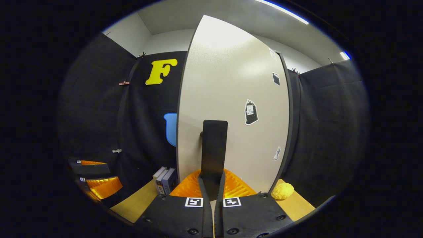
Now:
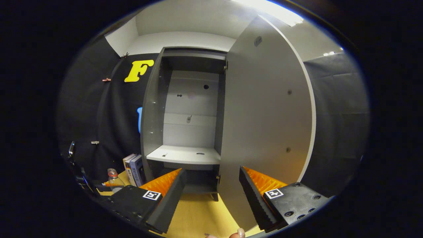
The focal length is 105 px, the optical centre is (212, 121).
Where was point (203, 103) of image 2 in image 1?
hidden
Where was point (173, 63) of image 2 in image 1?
hidden
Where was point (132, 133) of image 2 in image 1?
[159, 141]
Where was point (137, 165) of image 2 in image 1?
[170, 181]
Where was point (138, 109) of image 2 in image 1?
[166, 116]
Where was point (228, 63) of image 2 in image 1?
hidden
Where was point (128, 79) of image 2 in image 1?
[150, 81]
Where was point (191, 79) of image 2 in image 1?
hidden
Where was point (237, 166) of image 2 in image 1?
hidden
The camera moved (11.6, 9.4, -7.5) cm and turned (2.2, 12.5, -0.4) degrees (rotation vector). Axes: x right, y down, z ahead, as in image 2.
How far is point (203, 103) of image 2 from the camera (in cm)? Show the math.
In image 1: hidden, so can't triangulate
Estimated depth ~ 70.0 cm
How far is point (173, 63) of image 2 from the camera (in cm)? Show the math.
In image 1: hidden, so can't triangulate
Estimated depth ~ 53.1 cm
